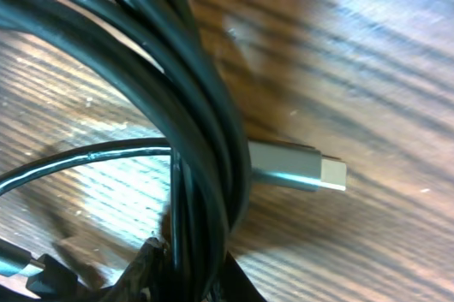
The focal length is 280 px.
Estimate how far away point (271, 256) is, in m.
0.10
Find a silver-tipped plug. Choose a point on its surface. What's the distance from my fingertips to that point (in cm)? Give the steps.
Where the fingertips would meet: pixel (191, 254), depth ≈ 9.5 cm
Silver-tipped plug: pixel (298, 168), depth ≈ 7.5 cm
Ahead = object depth - fingertip depth = 7.5 - 9.5 = -2.0 cm
Right of the fingertips ≈ 2.9 cm
Down from the fingertips ≈ -3.1 cm
Distance = sqrt(ahead^2 + right^2 + down^2) = sqrt((-2.0)^2 + 2.9^2 + (-3.1)^2) = 4.7 cm
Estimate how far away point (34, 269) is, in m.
0.10
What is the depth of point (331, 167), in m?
0.08
